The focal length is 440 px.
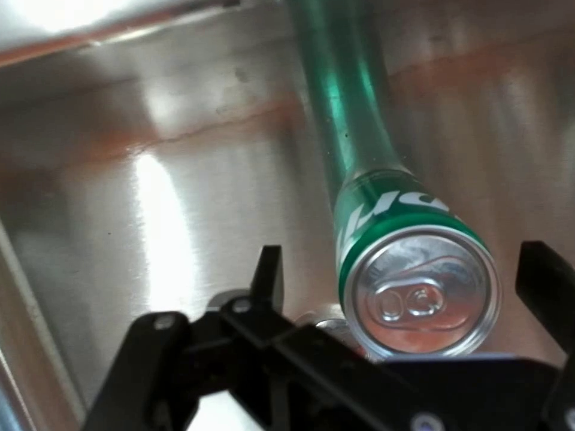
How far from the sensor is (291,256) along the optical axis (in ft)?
0.809

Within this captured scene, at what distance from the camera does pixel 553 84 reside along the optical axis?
20.7cm

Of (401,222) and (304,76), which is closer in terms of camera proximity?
(401,222)

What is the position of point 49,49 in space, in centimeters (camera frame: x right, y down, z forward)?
(-6.8, -4.7, 12.9)

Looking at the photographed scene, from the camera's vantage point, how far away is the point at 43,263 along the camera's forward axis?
10.07 inches

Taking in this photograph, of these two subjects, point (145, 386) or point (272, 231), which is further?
point (272, 231)

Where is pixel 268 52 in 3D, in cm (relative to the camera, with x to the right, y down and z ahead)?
(-0.9, -8.0, 21.5)

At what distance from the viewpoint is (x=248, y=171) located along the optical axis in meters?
0.237

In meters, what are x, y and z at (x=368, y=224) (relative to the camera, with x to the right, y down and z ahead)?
(0.029, 0.003, 0.155)

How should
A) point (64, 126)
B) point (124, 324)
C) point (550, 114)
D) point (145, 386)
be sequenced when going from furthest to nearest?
point (124, 324)
point (64, 126)
point (550, 114)
point (145, 386)

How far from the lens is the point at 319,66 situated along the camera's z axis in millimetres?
217

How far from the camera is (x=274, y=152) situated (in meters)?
0.233

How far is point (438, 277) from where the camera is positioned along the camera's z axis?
145 millimetres

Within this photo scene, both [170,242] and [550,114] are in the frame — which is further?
[170,242]

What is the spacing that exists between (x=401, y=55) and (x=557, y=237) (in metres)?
0.127

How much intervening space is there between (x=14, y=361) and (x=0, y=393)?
0.057 feet

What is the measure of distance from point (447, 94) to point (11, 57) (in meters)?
0.181

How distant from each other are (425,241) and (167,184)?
15.1cm

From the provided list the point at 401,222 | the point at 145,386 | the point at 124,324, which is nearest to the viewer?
the point at 145,386

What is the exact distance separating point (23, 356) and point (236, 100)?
0.188 meters

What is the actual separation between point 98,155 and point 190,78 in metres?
0.066

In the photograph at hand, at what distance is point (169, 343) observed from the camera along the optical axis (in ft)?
0.334

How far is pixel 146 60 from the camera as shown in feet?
0.709
